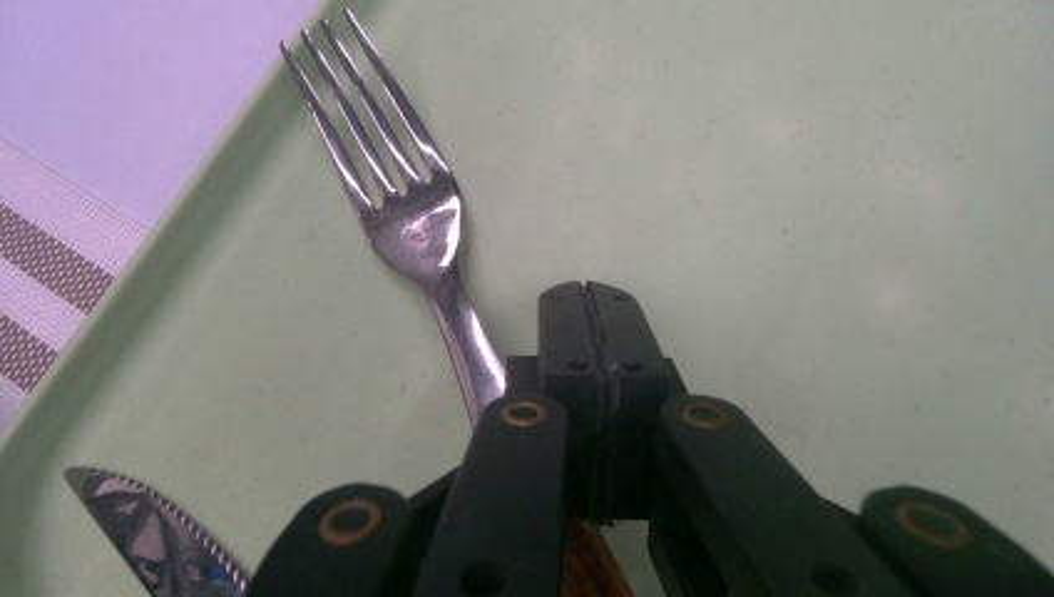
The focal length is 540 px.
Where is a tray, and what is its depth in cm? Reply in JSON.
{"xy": [769, 165], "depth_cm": 12.0}
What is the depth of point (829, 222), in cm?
11.5
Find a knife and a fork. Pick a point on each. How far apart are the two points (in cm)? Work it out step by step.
Knife: at (180, 563), depth ~ 11.3 cm
Fork: at (408, 197), depth ~ 12.8 cm
Difference across the image ~ 9.2 cm
Depth difference = 12.8 - 11.3 = 1.5 cm
Distance = sqrt(difference across the image**2 + depth difference**2) = sqrt(9.2**2 + 1.5**2) = 9.3 cm
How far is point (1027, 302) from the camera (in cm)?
10.6
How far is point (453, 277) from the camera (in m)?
0.121
